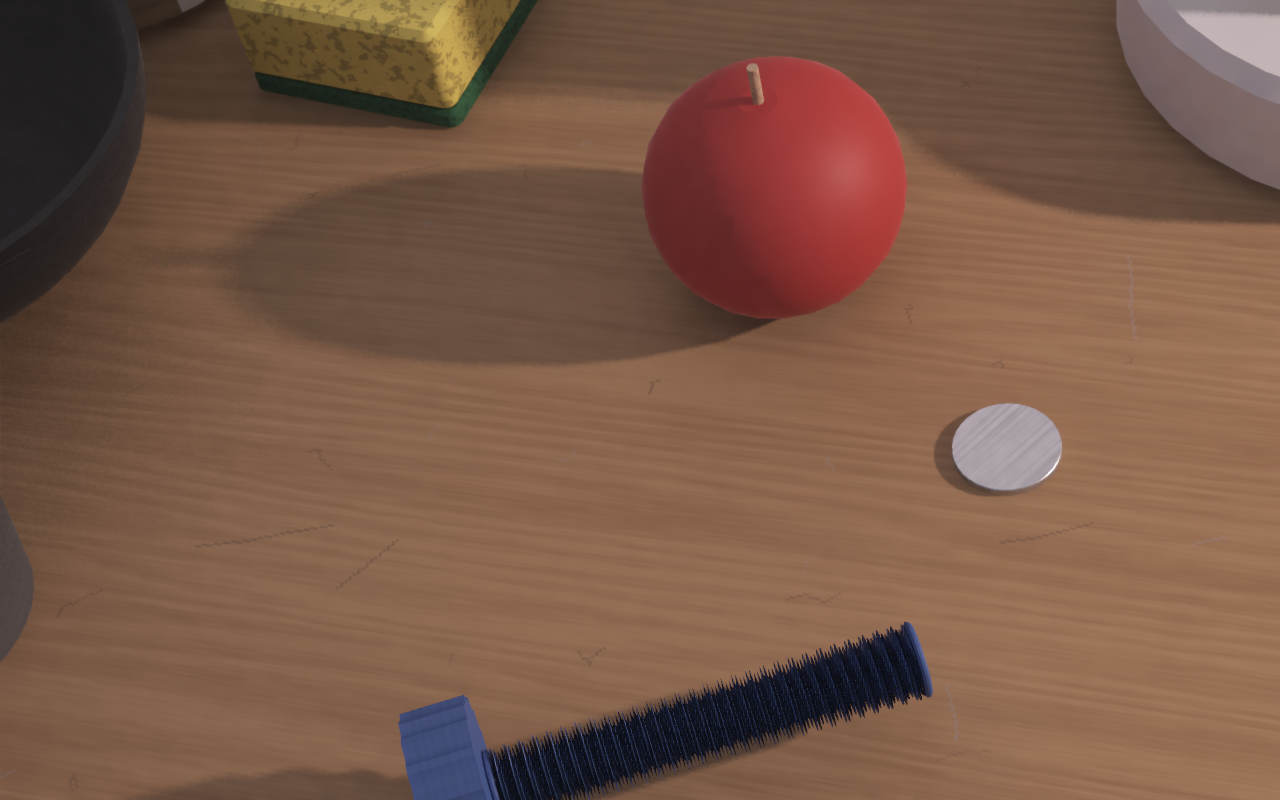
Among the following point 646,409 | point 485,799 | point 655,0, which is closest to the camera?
point 485,799

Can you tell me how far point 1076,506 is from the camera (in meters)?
0.51

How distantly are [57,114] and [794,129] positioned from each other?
8.49 inches

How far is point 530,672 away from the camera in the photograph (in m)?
0.51

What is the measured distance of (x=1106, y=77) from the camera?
58.9cm

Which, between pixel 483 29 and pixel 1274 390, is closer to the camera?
pixel 1274 390

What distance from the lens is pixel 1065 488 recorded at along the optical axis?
20.31 inches

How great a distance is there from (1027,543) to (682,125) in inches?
4.64

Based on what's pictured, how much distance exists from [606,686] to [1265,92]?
0.642ft

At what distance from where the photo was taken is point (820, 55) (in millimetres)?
610

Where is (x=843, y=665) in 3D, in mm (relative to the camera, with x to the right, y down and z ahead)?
(39, 51, 467)

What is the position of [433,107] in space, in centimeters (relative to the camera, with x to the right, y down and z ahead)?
(-5.2, -7.4, 61.3)

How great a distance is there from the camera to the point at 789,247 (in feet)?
1.71

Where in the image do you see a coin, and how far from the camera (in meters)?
(1006, 449), 0.522 meters

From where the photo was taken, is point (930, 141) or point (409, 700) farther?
point (930, 141)

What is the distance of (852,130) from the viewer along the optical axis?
524mm

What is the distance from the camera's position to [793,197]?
517 mm

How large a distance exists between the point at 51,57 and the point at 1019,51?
249 millimetres
